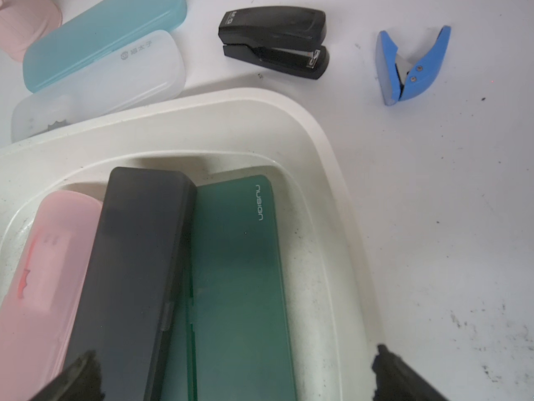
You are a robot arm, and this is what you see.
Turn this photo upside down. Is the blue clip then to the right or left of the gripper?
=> Left.
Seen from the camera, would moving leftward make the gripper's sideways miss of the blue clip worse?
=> Yes.
